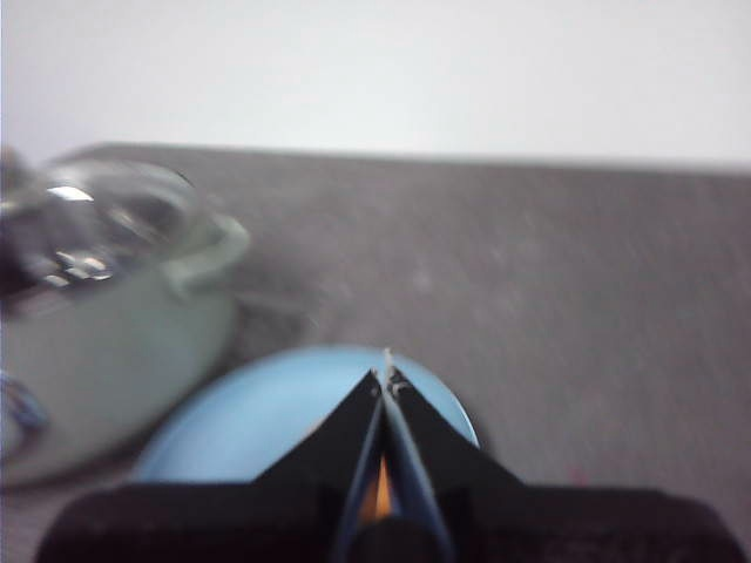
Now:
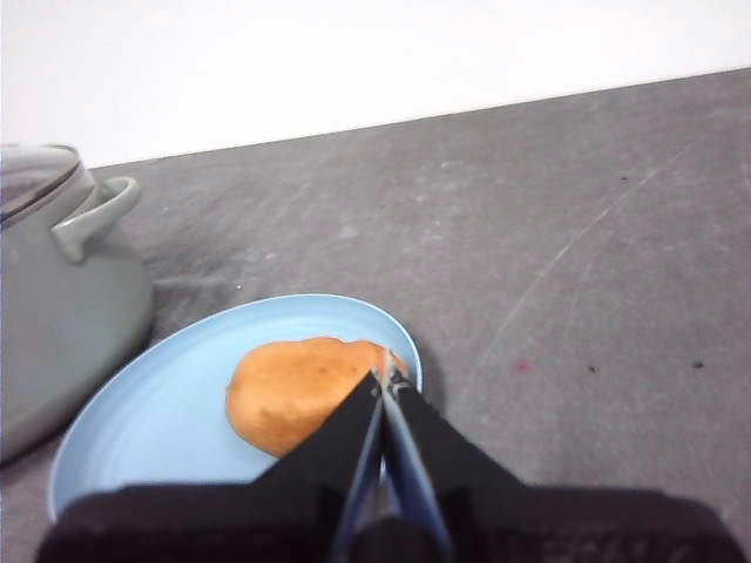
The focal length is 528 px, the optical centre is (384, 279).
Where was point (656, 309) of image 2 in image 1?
[725, 449]
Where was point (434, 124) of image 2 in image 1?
[524, 169]
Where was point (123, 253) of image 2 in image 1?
[220, 285]
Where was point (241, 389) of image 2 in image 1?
hidden
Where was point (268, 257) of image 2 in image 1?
[342, 291]
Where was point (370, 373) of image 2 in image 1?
on the gripper
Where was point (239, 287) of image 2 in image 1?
[313, 323]
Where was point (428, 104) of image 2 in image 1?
[521, 146]
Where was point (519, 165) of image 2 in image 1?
[605, 240]
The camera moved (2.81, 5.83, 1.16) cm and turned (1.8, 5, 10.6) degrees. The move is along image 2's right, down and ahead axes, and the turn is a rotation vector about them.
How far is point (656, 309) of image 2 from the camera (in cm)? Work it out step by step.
In image 1: (725, 449)
Lens distortion: small
With the camera's turn undone = (725, 449) rotated by (-1.8, -5, -10.6) degrees = (691, 399)
Disparity in y = 399 - 309 = 90 px
Pixels from centre = 399 - 279 = 120 px
Depth = (focal length * move down - pixels from centre * move ahead) / disparity = (528 * 5.83 - 120 * 1.16) / 90 = (3078.24 - 139.2) / 90 = 2939.04 / 90 = 32.7 cm
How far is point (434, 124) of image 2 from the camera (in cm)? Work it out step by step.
In image 1: (524, 169)
Lens distortion: small
With the camera's turn undone = (524, 169) rotated by (-1.8, -5, -10.6) degrees = (455, 169)
Disparity in y = 169 - 124 = 45 px
Pixels from centre = 169 - 279 = -110 px
Depth = (focal length * move down - pixels from centre * move ahead) / disparity = (528 * 5.83 - (-110) * 1.16) / 45 = (3078.24 - (-127.6)) / 45 = 3205.84 / 45 = 71.2 cm
